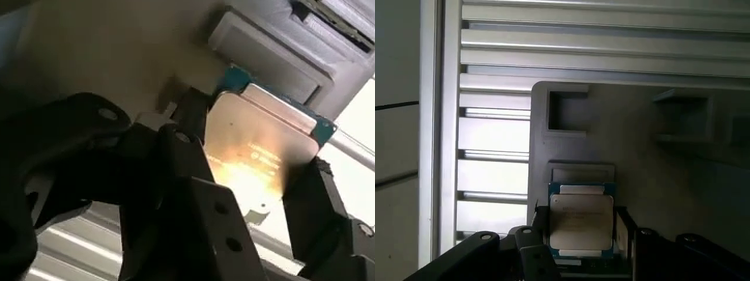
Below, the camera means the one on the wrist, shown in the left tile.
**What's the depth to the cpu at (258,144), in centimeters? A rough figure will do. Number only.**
14

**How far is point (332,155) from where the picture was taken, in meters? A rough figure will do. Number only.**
0.22

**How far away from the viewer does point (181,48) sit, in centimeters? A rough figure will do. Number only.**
19

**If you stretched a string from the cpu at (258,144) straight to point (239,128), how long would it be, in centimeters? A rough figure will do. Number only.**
1

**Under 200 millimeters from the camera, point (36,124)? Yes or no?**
Yes

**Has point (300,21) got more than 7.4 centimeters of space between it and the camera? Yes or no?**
Yes

